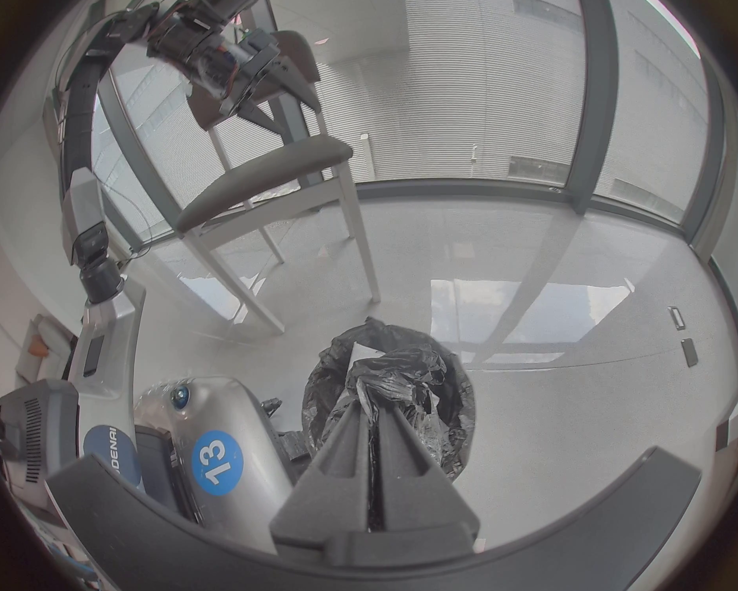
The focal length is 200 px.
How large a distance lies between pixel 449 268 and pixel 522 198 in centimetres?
69.1

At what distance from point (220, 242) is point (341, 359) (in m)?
0.33

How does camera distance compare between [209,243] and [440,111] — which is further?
[440,111]

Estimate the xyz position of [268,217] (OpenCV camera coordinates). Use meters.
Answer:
(-0.188, -0.144, 0.343)

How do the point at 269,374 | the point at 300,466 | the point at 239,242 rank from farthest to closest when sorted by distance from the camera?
the point at 239,242 > the point at 269,374 > the point at 300,466

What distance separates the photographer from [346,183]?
0.34 m

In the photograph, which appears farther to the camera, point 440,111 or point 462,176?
point 462,176

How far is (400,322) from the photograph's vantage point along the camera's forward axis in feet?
1.90

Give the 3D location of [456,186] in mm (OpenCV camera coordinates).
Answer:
(436, -544, 899)

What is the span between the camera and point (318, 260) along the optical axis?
0.81 m

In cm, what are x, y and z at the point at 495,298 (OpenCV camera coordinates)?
(38.5, 1.0, 55.9)

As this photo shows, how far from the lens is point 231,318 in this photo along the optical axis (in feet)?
2.35

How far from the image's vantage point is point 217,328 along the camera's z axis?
2.293ft

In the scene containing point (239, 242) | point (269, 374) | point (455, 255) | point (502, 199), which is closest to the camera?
point (269, 374)

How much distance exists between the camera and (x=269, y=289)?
2.515 ft

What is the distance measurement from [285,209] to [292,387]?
448mm

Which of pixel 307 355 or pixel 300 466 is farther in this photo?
pixel 307 355

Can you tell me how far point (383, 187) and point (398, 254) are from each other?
47.3 cm

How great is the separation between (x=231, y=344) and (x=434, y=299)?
2.343ft

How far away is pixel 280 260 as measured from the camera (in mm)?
844

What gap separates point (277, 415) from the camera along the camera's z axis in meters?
0.47

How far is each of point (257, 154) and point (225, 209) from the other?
1033 millimetres

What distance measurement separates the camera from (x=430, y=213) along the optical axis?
0.88 meters
